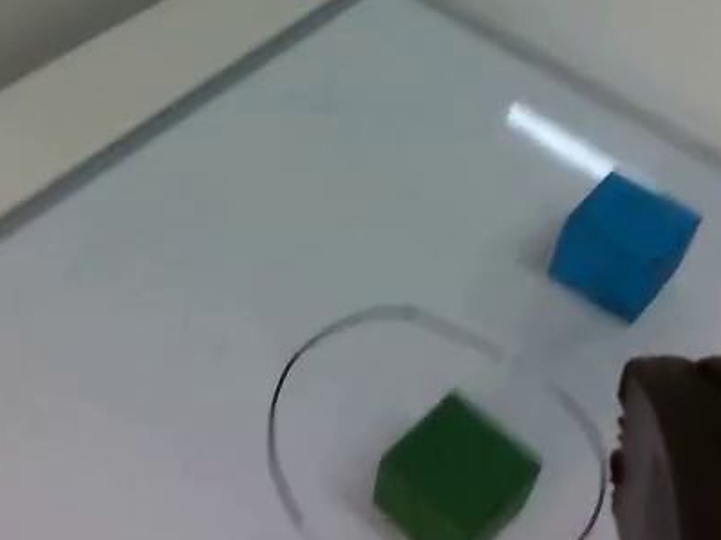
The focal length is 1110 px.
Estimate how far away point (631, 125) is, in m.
0.657
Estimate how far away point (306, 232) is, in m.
0.605
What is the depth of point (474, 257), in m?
0.591
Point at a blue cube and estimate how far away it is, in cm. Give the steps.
Location: (622, 241)
Endpoints: (592, 303), (649, 189)
Apparent size = √((649 − 592)² + (303 − 189)²) = 127 px
True size ≈ 6.4 cm
Distance from the camera = focal length × true size ÷ apparent size = 1110 × 6.4 ÷ 127 = 55.9 cm
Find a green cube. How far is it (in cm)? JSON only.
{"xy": [458, 475], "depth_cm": 45.1}
